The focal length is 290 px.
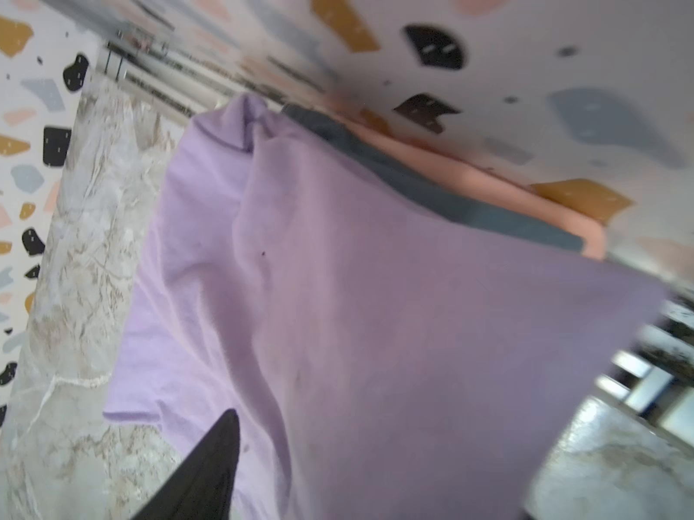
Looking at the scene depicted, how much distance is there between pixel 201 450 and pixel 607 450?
21.9cm

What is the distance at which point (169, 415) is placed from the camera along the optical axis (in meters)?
0.191

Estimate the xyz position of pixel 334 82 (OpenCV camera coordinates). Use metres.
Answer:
(-0.008, -0.098, 0.171)

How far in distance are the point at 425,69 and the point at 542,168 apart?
0.069 m

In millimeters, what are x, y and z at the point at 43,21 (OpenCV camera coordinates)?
(-365, -269, 326)

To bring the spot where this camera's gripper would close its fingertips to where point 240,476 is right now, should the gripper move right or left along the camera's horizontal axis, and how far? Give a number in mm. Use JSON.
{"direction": "left", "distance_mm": 60}

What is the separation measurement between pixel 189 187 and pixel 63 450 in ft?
1.658

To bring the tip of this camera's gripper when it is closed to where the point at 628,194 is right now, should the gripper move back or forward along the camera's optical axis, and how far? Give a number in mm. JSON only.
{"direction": "forward", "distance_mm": 22}

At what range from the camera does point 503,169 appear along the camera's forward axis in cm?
15.8

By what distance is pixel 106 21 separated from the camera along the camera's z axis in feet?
1.142

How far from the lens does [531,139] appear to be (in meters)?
0.115

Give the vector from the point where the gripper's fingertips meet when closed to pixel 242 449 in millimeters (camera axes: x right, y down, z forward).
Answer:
(-56, 55, 76)

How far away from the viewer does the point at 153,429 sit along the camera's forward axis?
0.330m

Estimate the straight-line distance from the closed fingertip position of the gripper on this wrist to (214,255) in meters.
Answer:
0.121

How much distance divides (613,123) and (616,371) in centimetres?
17.0

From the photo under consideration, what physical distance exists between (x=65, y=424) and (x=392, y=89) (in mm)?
596

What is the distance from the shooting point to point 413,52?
0.334 ft

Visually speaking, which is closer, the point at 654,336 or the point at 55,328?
the point at 654,336

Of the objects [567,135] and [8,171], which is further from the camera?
[8,171]

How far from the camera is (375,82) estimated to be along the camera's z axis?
0.462ft

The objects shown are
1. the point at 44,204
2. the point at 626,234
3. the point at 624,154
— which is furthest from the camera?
the point at 44,204

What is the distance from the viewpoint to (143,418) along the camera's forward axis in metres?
0.197

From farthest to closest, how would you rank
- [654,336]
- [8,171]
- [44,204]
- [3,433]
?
[3,433], [44,204], [8,171], [654,336]

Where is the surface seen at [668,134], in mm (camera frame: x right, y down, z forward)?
(81, -30, 78)

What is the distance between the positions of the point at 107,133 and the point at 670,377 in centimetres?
55.6

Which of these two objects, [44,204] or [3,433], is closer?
[44,204]

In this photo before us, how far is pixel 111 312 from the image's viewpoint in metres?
0.356
